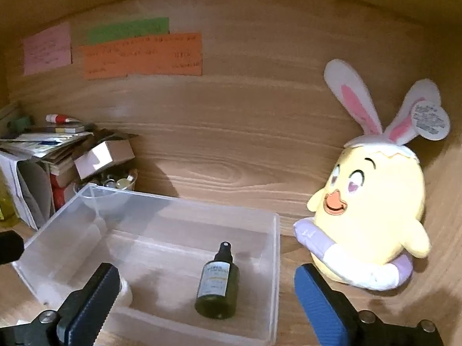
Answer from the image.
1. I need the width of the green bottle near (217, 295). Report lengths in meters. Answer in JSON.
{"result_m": 0.04}
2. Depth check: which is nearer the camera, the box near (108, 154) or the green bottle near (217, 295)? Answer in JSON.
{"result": "green bottle"}
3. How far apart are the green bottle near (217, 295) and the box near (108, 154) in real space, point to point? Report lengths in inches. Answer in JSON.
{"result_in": 10}
